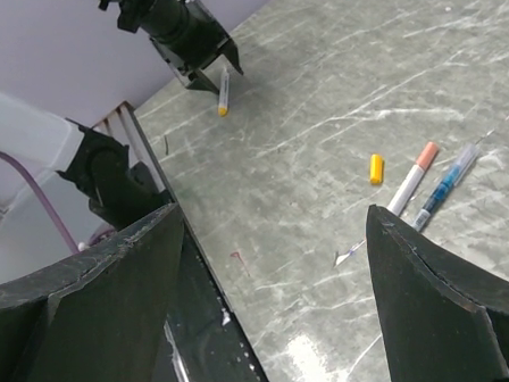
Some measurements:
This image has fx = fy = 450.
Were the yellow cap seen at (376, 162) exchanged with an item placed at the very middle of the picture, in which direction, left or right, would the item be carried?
Right
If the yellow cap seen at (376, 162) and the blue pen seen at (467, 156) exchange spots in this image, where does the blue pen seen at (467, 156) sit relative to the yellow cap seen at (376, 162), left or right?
Left
